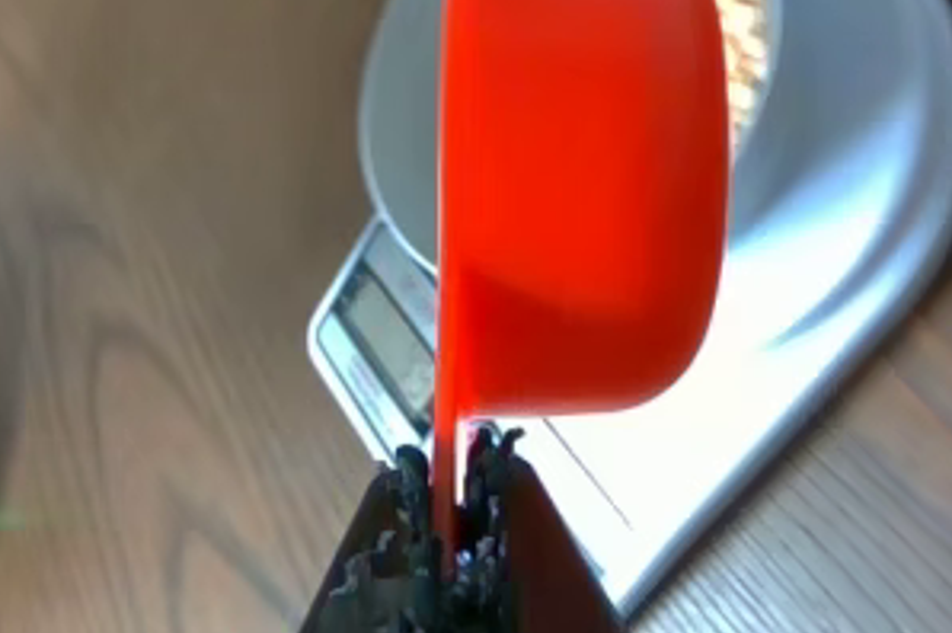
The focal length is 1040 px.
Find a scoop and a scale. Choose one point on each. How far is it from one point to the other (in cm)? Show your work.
Scoop: at (579, 20), depth ≈ 9.6 cm
Scale: at (851, 174), depth ≈ 24.3 cm
Offset across the image ≈ 8.7 cm
Depth offset = 24.3 - 9.6 = 14.7 cm
Straight-line distance = sqrt(offset across the image^2 + depth offset^2) = sqrt(8.7^2 + 14.7^2) = 17.1 cm
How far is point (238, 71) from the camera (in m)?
0.481
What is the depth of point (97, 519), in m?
0.461
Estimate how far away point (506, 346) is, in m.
0.092
